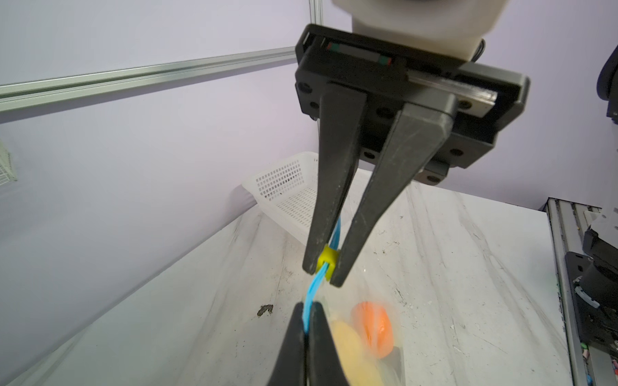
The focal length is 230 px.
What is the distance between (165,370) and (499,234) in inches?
28.28

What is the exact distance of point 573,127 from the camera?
1.782 feet

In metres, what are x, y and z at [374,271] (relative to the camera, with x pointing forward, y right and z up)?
(0.497, 0.139, -0.155)

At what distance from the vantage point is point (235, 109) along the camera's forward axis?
62.8 cm

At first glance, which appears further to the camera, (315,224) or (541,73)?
(541,73)

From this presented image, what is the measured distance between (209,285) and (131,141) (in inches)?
12.65

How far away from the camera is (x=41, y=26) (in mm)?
328

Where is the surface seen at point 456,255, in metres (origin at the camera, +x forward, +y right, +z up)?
(0.510, 0.323, -0.127)

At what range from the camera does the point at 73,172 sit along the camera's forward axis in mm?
409

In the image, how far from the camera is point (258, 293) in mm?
480

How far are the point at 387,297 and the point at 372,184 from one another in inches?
16.31

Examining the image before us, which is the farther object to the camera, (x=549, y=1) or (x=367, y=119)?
(x=549, y=1)

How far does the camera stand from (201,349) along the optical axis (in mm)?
403

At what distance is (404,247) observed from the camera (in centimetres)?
54.1

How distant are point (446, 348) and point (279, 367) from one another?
0.418 m

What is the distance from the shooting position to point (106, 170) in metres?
0.444

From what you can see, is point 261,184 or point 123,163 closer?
point 123,163
